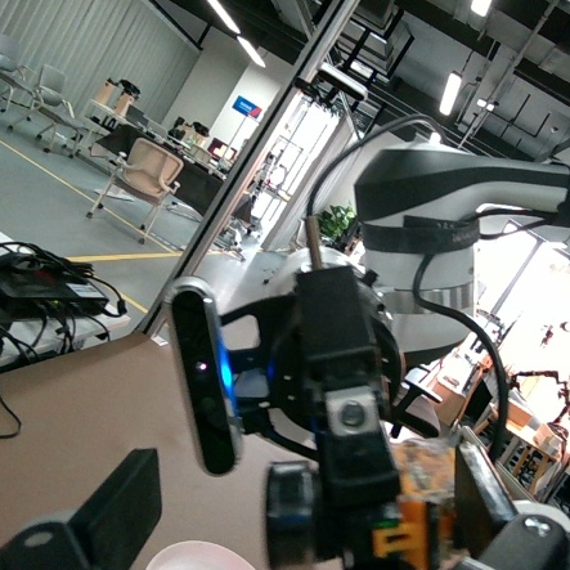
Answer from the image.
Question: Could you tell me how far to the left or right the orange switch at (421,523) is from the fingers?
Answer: The sideways correction needed to align the end effector with the orange switch at (421,523) is 4.0 cm right.

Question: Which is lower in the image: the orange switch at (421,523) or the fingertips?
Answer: In the image, the orange switch at (421,523) appears lower than the fingertips.

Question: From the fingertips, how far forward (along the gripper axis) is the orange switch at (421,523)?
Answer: The fingertips would draw even with the orange switch at (421,523) after a forward move of 1.5 cm.

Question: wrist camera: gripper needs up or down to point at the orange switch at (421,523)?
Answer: For the jaws to point directly at the orange switch at (421,523), the camera frame direction is down.

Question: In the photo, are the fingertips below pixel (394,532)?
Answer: No.

